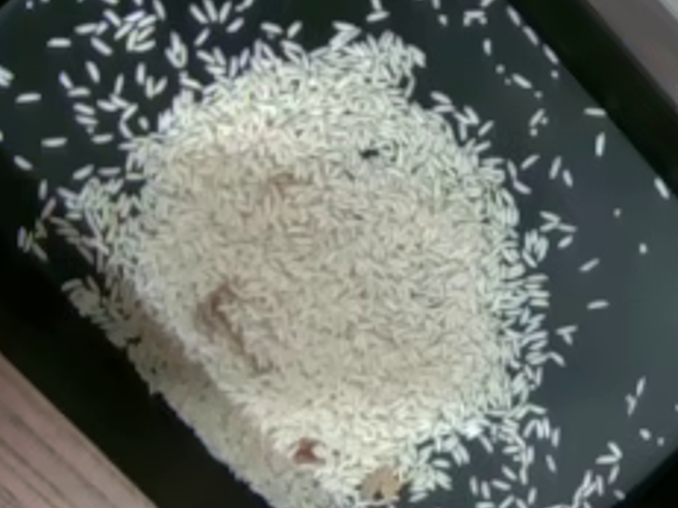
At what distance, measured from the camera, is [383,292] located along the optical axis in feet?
1.03

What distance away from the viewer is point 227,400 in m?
0.32

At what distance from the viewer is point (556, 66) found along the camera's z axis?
0.30 metres

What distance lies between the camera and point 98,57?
31.9cm

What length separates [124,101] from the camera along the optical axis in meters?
0.32

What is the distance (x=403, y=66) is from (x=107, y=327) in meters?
0.13

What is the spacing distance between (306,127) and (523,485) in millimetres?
138

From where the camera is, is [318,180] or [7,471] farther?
[7,471]

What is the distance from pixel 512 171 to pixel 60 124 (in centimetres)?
14.2

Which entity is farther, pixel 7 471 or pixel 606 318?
pixel 7 471

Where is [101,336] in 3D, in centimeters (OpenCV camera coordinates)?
(-7.3, 2.7, 32.5)

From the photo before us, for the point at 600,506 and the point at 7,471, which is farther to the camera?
the point at 7,471

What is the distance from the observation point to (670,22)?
0.28 m

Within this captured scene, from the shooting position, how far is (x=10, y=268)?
0.33m

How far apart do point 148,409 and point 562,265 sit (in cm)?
14.1

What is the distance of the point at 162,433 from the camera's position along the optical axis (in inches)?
12.69

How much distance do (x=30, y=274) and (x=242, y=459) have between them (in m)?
0.09

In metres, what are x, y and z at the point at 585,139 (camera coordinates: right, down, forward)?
(0.080, -0.037, 0.304)

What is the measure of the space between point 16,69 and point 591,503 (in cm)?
23.1

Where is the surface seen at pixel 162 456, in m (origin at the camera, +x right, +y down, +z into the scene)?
(-0.054, 0.065, 0.320)

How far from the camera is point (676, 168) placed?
29.8 cm
